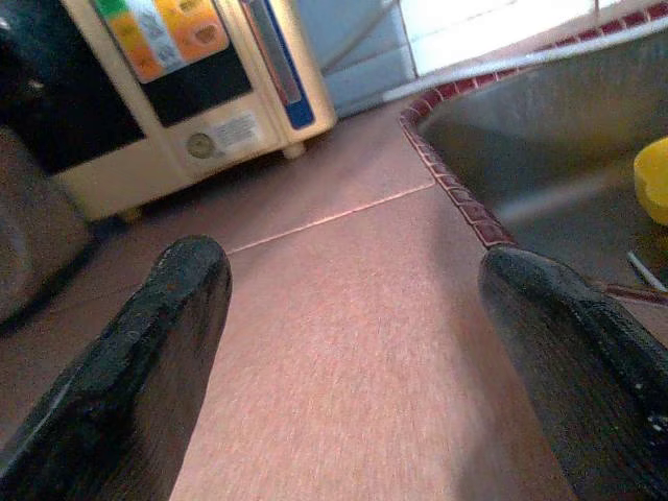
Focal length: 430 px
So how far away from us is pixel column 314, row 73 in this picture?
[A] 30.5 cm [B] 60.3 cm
A
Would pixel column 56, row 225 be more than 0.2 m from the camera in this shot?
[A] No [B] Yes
B
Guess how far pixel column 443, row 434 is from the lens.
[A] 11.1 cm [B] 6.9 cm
A
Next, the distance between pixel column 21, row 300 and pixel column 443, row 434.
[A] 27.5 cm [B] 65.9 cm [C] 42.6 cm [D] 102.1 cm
A
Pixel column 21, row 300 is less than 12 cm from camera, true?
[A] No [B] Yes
A
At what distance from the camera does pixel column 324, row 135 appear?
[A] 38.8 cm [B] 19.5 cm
A
